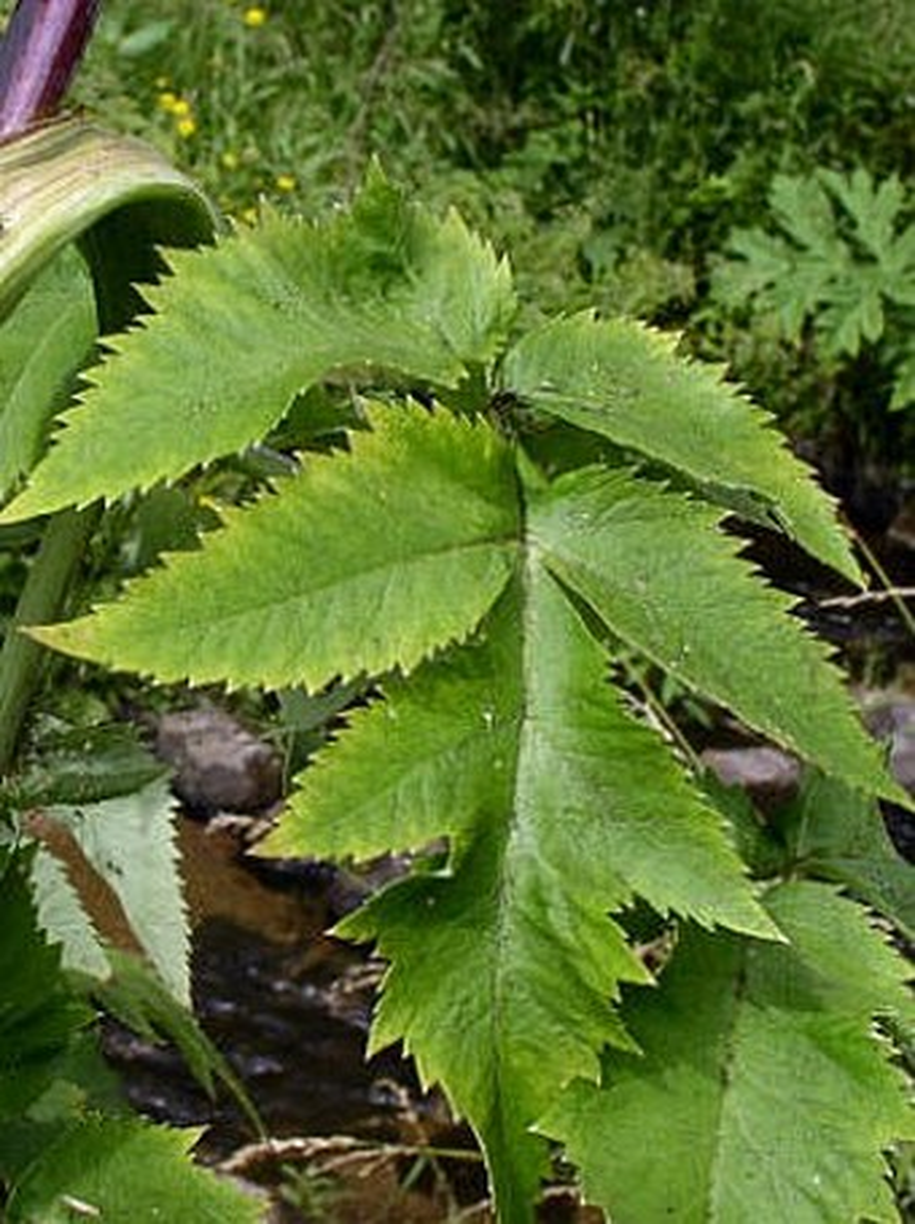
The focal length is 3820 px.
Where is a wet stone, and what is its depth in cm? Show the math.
Pixel: (219, 762)
Edge pixels: (160, 722), (275, 800)
Span in pixels = sqrt((275 - 160)^2 + (800 - 722)^2) = 139 px
True span: about 11.0 cm
Depth = focal length * true span / span in pixels = 3820 * 11.0 / 139 = 302.3 cm
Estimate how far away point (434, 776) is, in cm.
103.1
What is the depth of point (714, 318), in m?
3.599
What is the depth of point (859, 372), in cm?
367.6
